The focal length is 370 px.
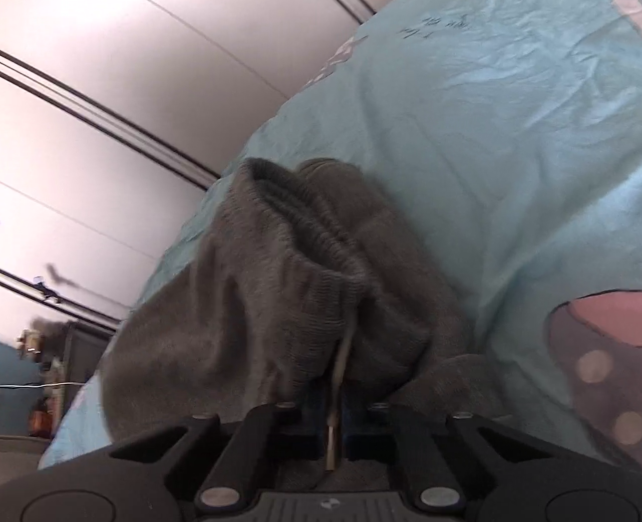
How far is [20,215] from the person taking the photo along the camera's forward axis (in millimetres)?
1293

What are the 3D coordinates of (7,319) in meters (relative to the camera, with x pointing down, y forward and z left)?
(0.257, 1.577, 1.791)

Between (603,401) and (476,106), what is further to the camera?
(476,106)

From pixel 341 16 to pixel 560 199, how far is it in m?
1.342

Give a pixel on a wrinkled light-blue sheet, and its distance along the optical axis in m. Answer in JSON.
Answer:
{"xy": [501, 137], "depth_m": 0.245}

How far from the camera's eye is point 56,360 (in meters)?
1.569

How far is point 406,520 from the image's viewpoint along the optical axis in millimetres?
48

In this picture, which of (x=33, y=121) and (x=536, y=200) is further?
(x=33, y=121)

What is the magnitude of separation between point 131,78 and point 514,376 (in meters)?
1.453

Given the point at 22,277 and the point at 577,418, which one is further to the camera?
the point at 22,277

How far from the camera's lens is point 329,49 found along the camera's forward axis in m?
1.280

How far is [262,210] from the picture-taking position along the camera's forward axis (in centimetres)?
18.8

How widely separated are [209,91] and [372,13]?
68.2 cm

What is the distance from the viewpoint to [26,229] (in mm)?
1348

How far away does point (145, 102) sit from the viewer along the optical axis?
122.1 centimetres

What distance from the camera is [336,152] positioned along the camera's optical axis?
1.276 feet

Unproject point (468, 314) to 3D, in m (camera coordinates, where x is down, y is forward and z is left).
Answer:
(0.030, 0.210, -0.088)

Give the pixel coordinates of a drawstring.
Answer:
[343, 357]

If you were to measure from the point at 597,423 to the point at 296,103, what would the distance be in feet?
1.784
